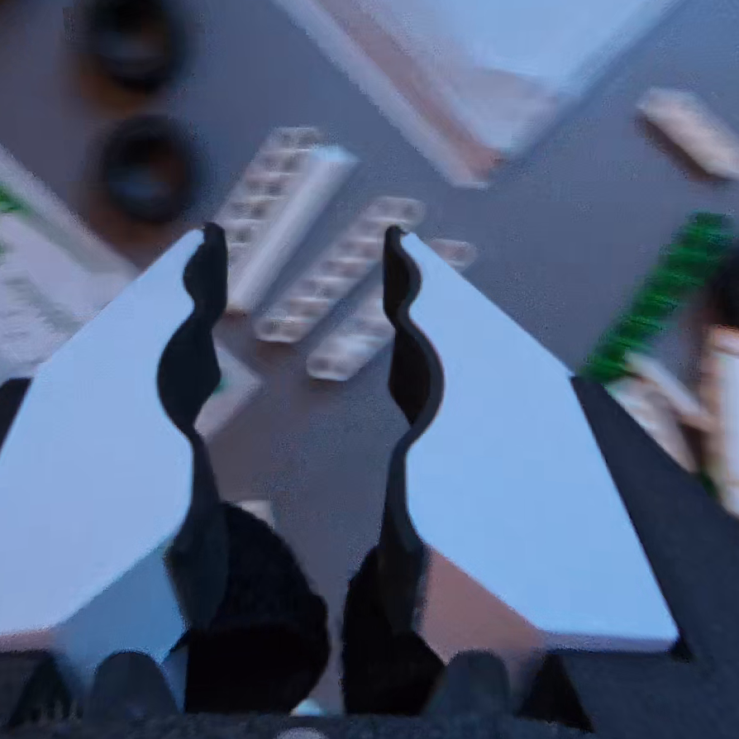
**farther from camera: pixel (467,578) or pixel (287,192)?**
pixel (287,192)

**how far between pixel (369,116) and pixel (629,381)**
~11.4 centimeters

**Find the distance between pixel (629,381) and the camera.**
~21.5 centimeters

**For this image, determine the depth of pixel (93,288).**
~18.9 centimeters

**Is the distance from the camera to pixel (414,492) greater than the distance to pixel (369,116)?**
no

